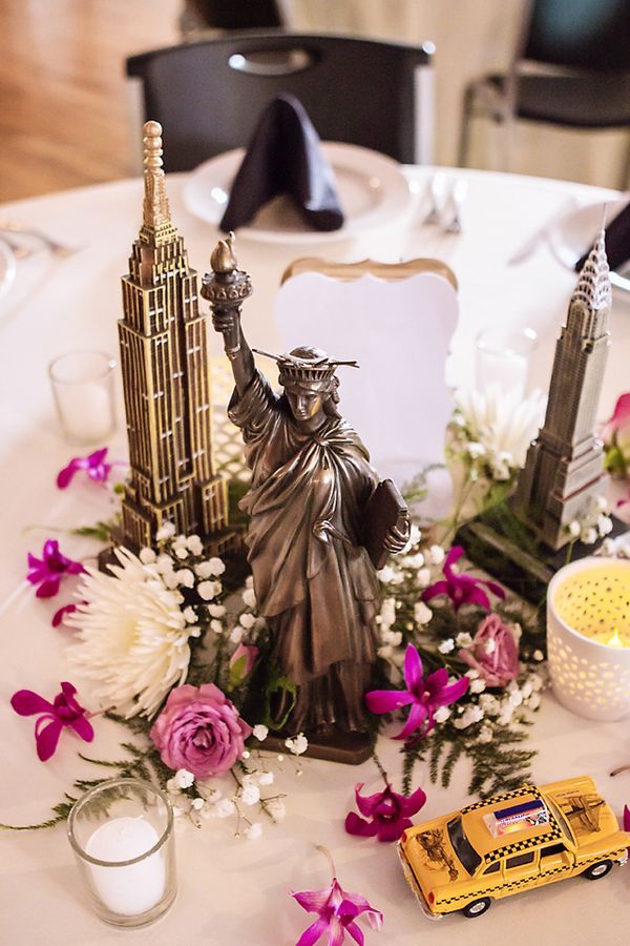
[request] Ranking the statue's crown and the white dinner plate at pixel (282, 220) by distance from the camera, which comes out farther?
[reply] The white dinner plate.
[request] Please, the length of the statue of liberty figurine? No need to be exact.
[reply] About 13 in.
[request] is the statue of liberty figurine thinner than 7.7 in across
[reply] Yes.
